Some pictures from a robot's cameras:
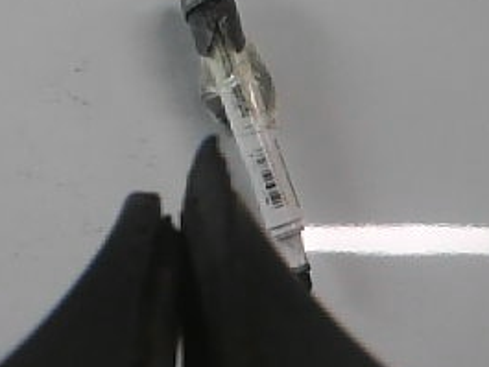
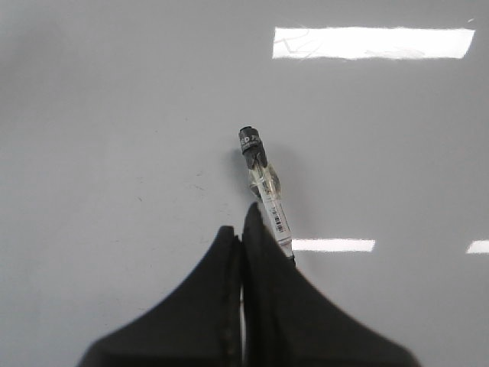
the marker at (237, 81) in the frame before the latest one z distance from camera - 348 mm
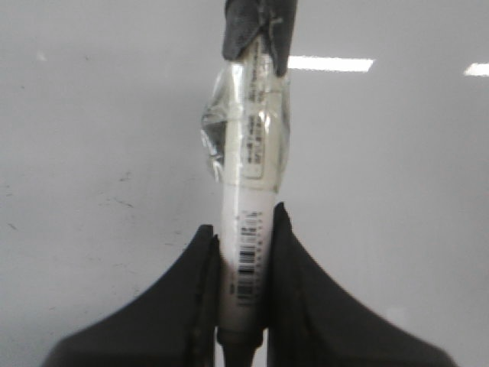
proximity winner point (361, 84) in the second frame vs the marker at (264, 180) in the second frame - The marker at (264, 180) in the second frame
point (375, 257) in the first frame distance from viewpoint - 372 mm
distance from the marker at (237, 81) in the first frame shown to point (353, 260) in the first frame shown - 86 mm
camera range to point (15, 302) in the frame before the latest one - 334 mm
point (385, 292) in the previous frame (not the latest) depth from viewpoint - 354 mm
